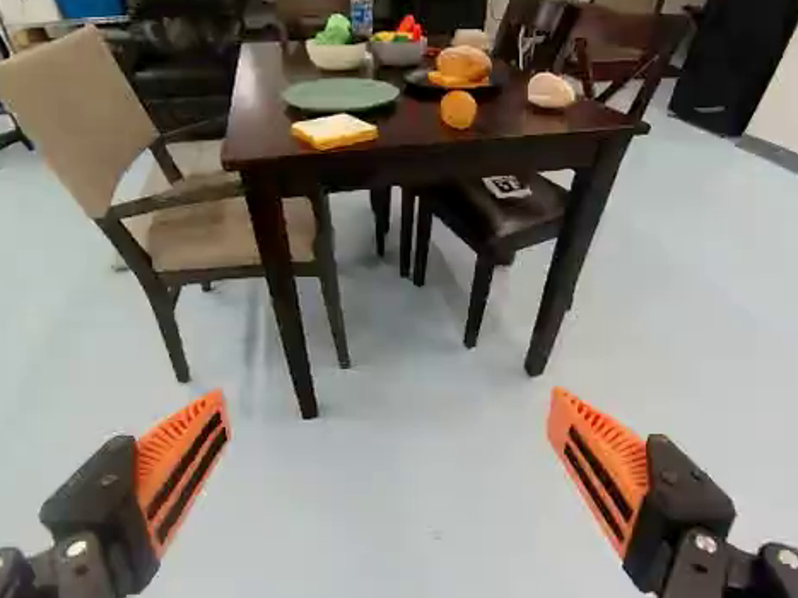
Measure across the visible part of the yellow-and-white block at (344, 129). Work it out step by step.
Actual size: about 12.7 cm
Endpoints: (298, 138), (372, 124)
Size in the image = sqrt((372 - 298)^2 + (138 - 124)^2) = 75 px
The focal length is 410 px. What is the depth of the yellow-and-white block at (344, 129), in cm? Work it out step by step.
Distance = focal length * actual size / size in the image = 410 * 12.7 / 75 = 69.4 cm
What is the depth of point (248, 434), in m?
1.081
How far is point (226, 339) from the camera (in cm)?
133.7
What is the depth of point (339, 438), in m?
1.078
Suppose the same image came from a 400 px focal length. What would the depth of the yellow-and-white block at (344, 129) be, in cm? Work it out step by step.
Distance = focal length * actual size / size in the image = 400 * 12.7 / 75 = 67.7 cm
